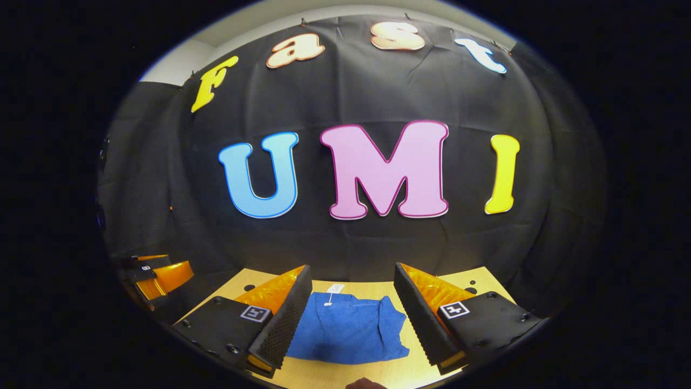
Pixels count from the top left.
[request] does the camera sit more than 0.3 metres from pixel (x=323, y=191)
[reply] yes
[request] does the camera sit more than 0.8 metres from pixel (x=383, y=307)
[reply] no
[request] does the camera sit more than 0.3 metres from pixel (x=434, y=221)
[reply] yes
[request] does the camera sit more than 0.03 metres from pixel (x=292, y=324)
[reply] yes
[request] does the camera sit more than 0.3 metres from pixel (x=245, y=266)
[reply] yes
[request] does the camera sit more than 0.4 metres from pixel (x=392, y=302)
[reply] yes
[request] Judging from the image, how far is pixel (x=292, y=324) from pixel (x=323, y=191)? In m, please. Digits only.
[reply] 0.474
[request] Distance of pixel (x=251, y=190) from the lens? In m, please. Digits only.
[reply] 0.575
